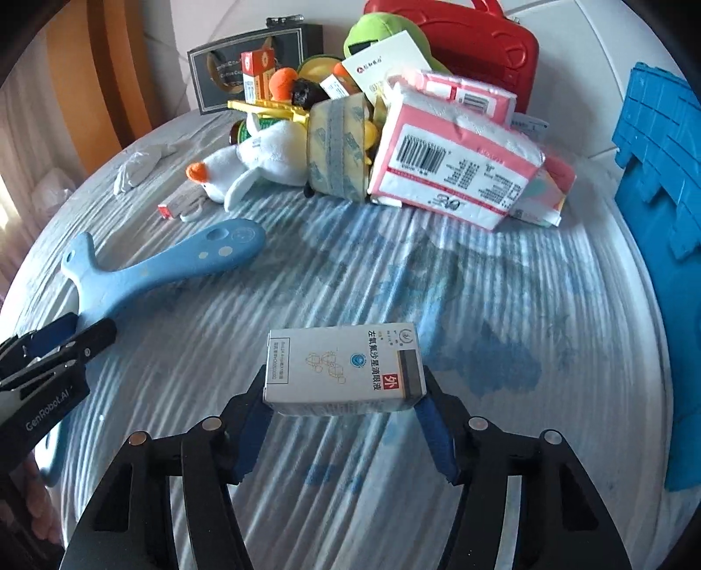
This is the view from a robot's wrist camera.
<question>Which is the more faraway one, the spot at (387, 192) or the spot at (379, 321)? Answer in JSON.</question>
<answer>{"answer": "spot at (387, 192)"}</answer>
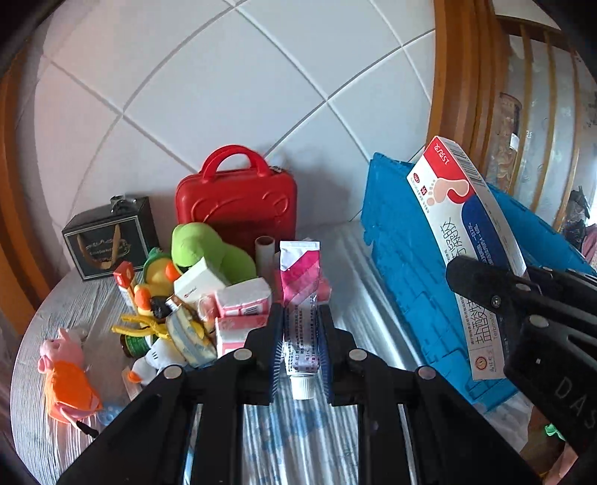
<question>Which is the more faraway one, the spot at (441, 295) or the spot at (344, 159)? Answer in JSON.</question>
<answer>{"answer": "spot at (344, 159)"}</answer>
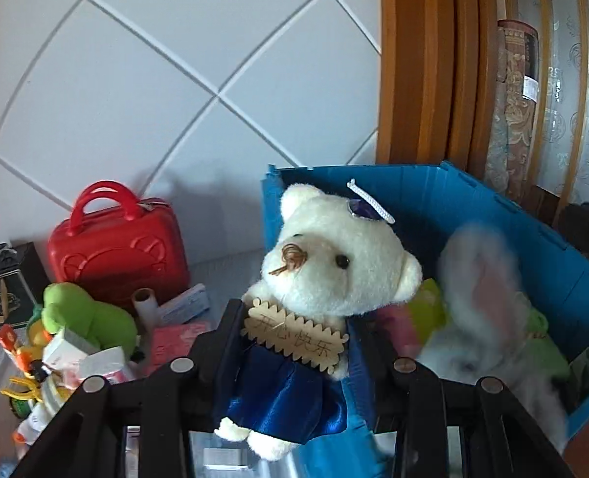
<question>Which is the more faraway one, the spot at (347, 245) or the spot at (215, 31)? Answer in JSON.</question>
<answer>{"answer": "spot at (215, 31)"}</answer>
